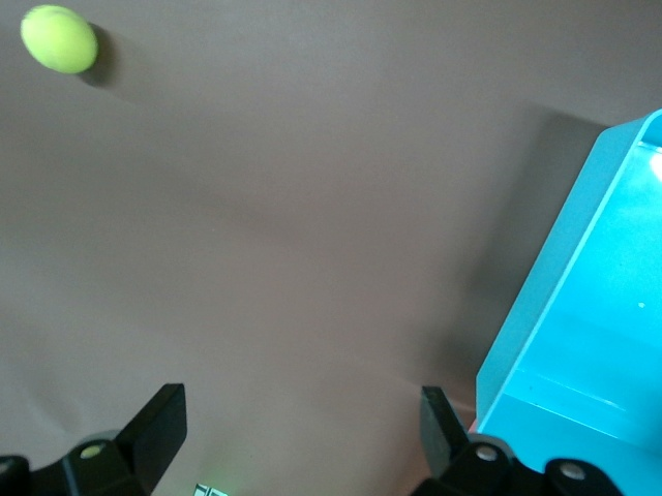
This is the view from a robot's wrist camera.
fingertip-to-yellow-green tennis ball distance - 44.6 cm
fingertip-to-blue bin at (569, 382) distance - 39.8 cm
